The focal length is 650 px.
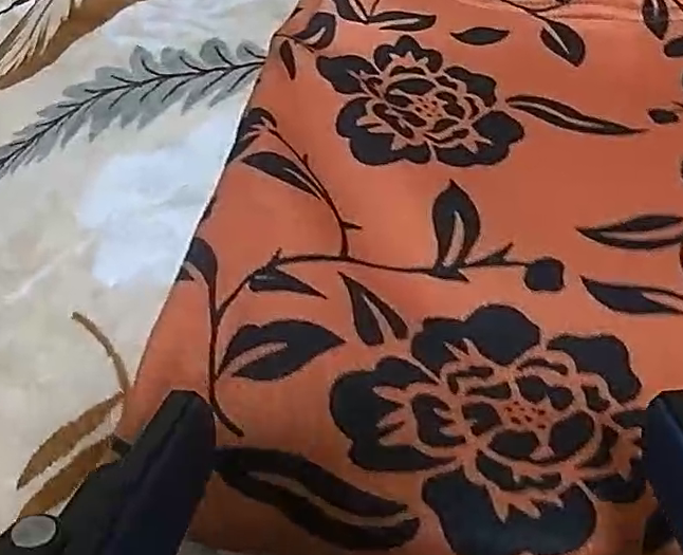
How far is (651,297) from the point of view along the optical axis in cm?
15.0

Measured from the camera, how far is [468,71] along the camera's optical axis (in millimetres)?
241

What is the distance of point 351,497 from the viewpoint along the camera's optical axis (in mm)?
130

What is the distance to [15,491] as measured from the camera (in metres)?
0.178

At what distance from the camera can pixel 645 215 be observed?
0.562ft

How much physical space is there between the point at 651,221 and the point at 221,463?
13.1cm

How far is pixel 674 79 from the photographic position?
8.83 inches

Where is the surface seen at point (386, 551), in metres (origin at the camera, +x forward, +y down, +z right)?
(0.124, 0.056, 0.008)

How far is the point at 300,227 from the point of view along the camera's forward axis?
0.180 metres

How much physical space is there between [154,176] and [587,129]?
0.566 ft

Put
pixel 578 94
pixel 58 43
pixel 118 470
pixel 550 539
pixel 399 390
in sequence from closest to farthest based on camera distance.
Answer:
pixel 118 470, pixel 550 539, pixel 399 390, pixel 578 94, pixel 58 43

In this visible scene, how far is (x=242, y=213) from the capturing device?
0.180 m

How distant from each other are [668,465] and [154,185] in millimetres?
221

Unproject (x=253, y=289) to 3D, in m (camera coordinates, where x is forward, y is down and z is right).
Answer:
(0.165, 0.003, -0.023)

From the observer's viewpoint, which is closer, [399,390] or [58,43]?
[399,390]

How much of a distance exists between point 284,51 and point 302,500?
0.176 m

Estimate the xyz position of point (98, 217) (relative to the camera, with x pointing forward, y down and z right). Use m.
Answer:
(0.252, -0.023, -0.100)

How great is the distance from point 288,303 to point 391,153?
7.3 centimetres

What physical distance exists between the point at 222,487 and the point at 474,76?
17.8cm

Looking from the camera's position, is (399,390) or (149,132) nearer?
(399,390)

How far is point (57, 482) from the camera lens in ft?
0.585

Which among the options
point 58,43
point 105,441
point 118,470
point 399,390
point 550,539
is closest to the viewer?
point 118,470

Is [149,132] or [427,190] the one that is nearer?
[427,190]
